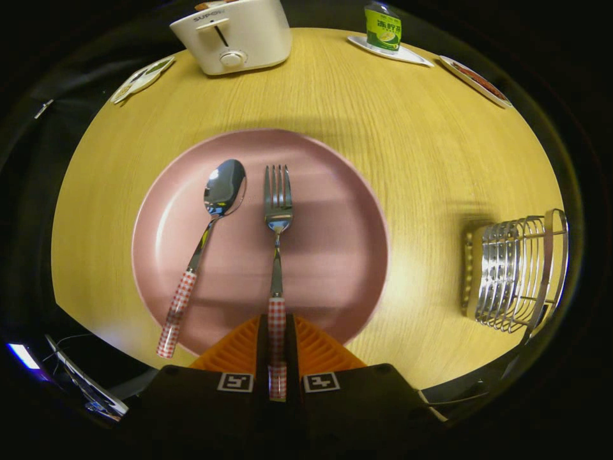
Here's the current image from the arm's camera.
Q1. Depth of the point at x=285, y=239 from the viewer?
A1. Looking through the camera, the point at x=285, y=239 is about 15.3 cm away.

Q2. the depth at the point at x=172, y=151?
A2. The distance between the camera and the point at x=172, y=151 comes out to 17.5 cm.

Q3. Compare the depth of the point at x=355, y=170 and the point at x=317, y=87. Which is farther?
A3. Out of the point at x=355, y=170 and the point at x=317, y=87, the one further from the camera is the point at x=317, y=87.

